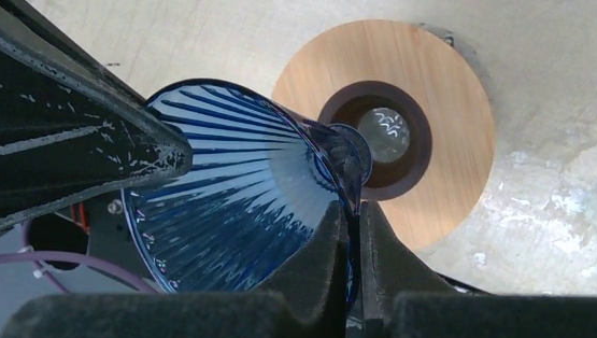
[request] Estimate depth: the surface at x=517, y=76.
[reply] About 11.5 inches
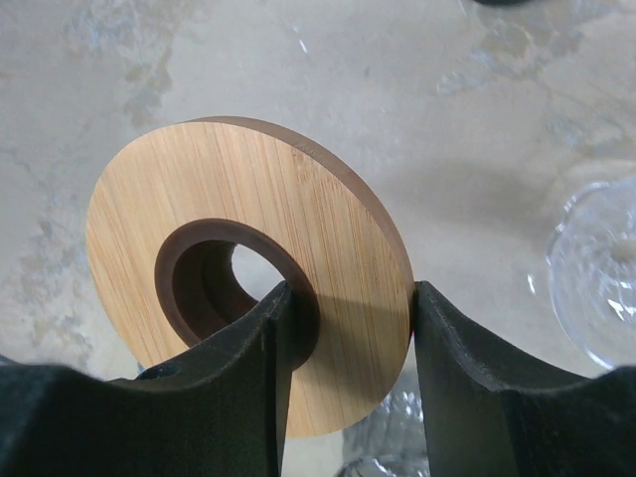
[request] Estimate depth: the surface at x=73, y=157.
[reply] About 16.8 inches
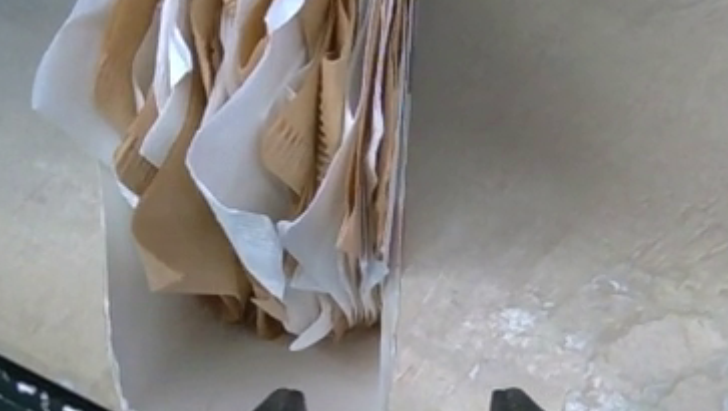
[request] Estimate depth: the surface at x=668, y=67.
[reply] About 10.7 inches
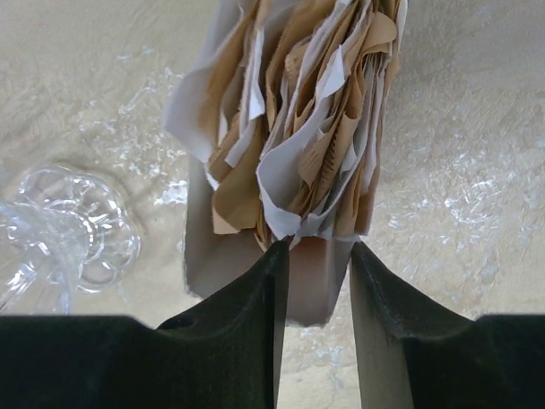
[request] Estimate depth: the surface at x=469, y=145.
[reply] About 9.0 inches
